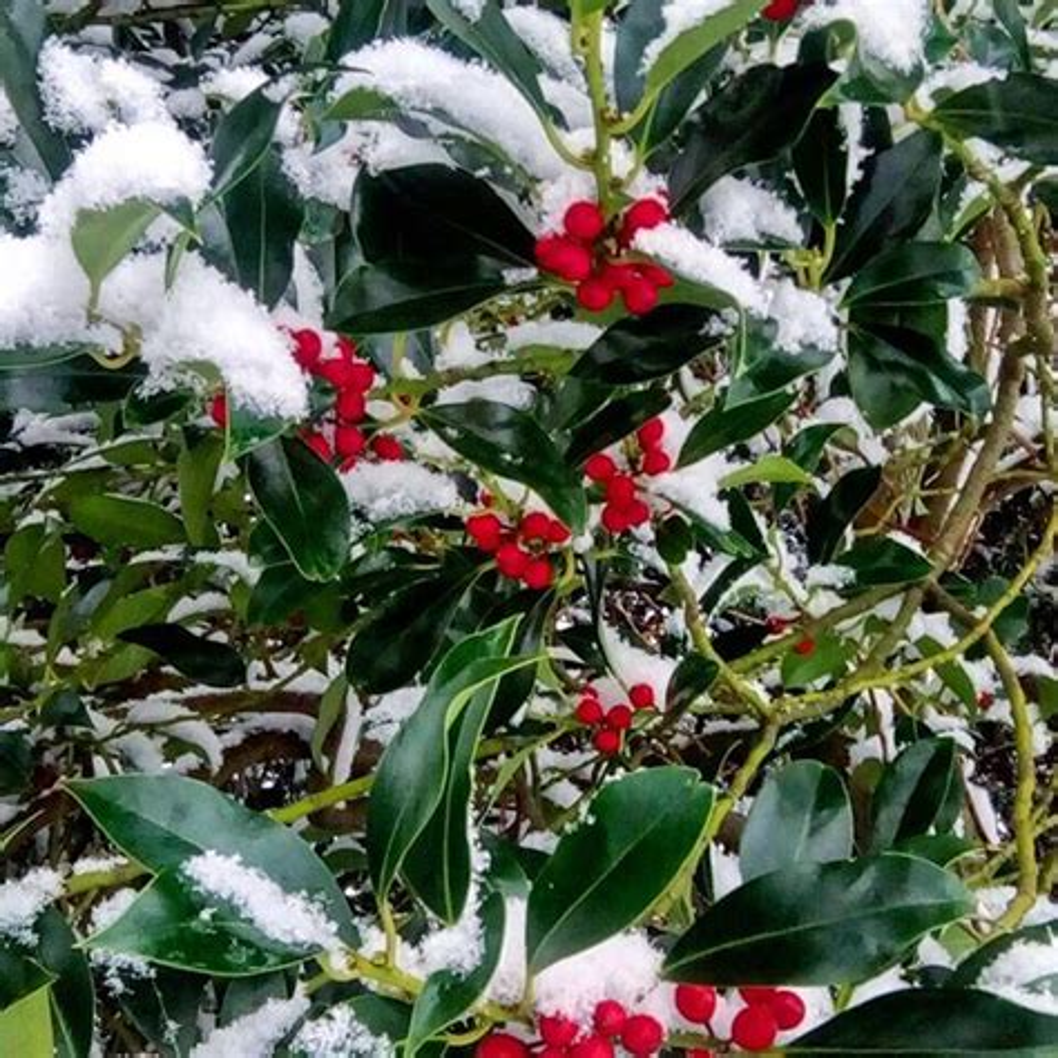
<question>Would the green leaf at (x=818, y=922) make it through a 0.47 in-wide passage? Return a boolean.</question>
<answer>False</answer>
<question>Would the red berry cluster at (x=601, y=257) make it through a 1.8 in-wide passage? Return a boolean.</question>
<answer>True</answer>
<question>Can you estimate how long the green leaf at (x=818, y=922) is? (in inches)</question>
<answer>2.7 in</answer>
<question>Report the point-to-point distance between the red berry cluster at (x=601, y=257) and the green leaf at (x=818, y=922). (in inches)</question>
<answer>7.1 in</answer>
